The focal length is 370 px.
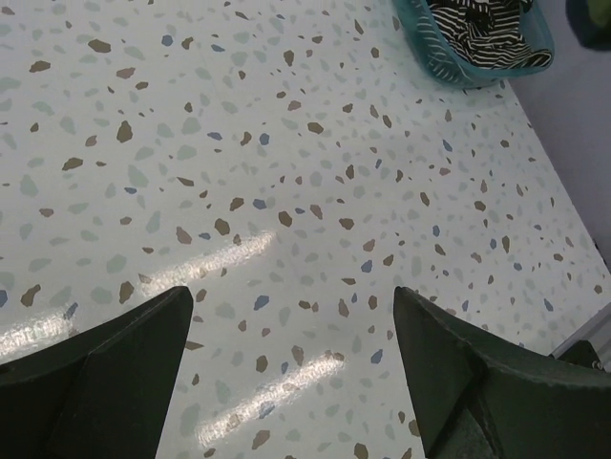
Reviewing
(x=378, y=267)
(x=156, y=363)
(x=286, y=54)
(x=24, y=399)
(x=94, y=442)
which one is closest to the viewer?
(x=24, y=399)

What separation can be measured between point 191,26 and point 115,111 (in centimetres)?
14.7

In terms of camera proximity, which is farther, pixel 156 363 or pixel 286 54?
pixel 286 54

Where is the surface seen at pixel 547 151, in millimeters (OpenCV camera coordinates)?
(426, -146, 665)

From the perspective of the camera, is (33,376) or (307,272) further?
(307,272)

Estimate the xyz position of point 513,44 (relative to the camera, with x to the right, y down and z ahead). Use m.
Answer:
(0.320, -0.299, 0.585)

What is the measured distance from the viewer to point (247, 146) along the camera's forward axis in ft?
1.400

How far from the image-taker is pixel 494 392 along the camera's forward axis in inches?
2.75

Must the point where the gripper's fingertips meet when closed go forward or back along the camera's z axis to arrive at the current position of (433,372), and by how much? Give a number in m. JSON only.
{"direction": "back", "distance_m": 0.047}

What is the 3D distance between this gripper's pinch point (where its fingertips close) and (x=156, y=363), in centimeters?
5.5

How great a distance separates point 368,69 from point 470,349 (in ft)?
1.696

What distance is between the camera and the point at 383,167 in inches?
19.35

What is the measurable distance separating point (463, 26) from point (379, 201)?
33.0 cm

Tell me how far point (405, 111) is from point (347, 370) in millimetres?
362

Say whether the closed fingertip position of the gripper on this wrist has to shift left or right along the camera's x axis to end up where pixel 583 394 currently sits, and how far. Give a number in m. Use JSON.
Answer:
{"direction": "right", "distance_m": 0.043}

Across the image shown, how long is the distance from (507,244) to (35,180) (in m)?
0.580

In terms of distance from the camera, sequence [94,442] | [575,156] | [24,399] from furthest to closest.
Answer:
[575,156]
[94,442]
[24,399]

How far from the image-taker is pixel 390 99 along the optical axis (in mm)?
529

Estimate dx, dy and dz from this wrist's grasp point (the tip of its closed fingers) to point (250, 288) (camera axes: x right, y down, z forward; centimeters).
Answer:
(-5.5, 3.3, 23.7)

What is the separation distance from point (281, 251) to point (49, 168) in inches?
9.28

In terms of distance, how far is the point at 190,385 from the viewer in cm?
34.1

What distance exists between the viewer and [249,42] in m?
0.465

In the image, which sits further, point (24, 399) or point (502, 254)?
point (502, 254)

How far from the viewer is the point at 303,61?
48.9cm

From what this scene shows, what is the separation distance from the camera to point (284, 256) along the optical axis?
40.8 cm

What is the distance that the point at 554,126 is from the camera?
644 mm

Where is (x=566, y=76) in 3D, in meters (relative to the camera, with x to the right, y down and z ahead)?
(0.420, -0.256, 0.606)
